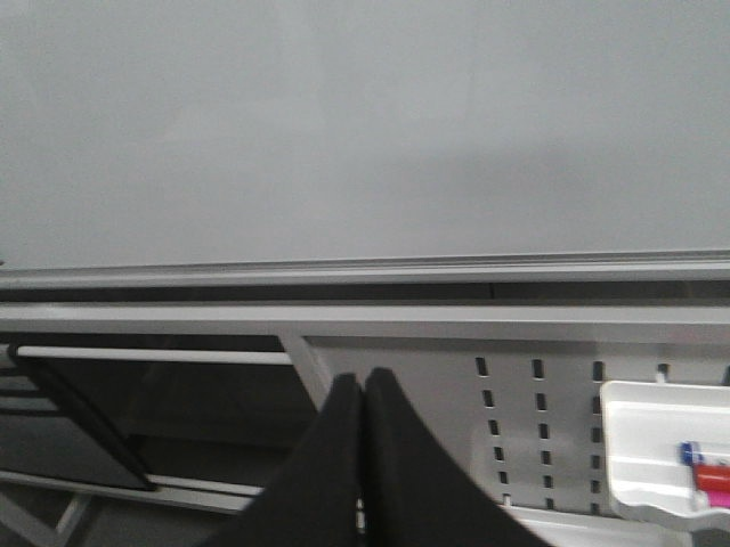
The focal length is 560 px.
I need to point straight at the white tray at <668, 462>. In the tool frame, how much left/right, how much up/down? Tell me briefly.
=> Move the gripper 0.193 meters right and 0.175 meters down.
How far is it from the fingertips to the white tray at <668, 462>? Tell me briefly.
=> The fingertips are 0.323 meters from the white tray at <668, 462>.
